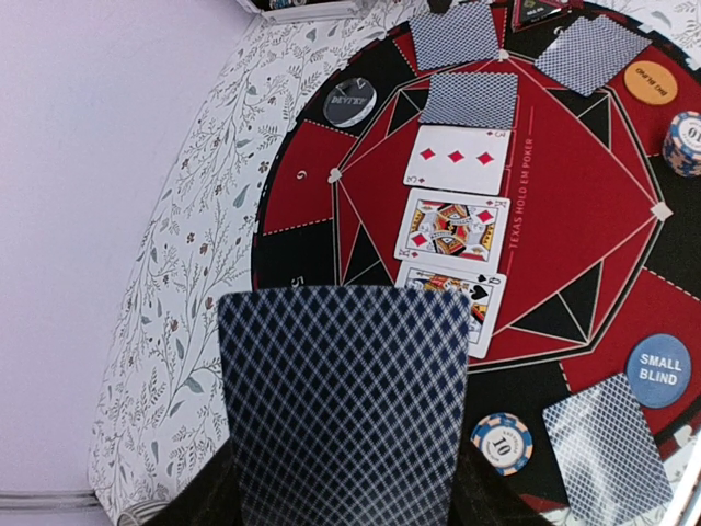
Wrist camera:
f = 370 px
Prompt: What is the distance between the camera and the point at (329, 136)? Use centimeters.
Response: approximately 38.1 cm

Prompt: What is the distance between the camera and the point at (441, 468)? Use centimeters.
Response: approximately 7.1 cm

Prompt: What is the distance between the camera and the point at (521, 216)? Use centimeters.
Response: approximately 25.6 cm

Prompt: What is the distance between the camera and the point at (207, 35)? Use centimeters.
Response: approximately 53.0 cm

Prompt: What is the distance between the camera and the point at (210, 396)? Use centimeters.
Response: approximately 37.2 cm

